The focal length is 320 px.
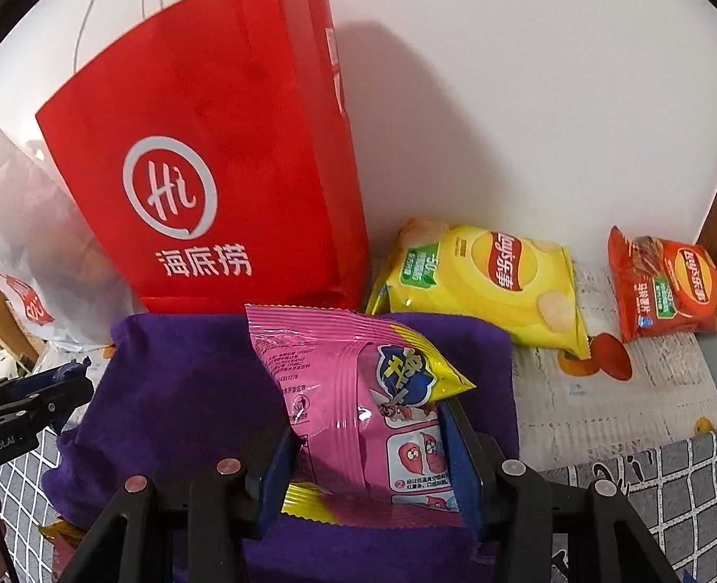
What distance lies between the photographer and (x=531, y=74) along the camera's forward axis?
19.9 cm

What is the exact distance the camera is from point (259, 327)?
5.12 inches

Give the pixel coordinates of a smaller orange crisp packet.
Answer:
(670, 285)

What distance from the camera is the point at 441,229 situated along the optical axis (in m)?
0.285

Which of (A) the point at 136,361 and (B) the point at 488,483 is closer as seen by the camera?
(B) the point at 488,483

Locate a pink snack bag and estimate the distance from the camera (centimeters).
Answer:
(365, 380), 9.5 centimeters

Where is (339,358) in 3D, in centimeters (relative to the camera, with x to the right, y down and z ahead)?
(-0.6, 2.1, 10.1)

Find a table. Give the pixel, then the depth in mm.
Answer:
(628, 412), 180 mm

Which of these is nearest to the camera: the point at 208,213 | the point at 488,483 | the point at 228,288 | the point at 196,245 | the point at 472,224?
the point at 488,483

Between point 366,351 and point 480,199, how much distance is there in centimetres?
24.5

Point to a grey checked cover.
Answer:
(707, 480)

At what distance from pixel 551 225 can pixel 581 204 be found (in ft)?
0.141

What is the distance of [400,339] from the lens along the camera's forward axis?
11.4 centimetres

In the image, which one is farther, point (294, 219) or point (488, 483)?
point (294, 219)

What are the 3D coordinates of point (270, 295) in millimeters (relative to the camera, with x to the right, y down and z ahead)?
(-67, 3, 242)

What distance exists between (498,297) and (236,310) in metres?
0.214

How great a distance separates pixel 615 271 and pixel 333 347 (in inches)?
12.33

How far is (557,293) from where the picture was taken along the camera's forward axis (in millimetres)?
235

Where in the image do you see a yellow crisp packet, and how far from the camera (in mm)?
(486,280), 246 mm

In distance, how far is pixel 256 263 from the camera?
223 millimetres

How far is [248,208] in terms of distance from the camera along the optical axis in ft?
0.629

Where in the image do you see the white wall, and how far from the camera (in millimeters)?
(549, 96), 208 millimeters

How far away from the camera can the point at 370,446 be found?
86 mm
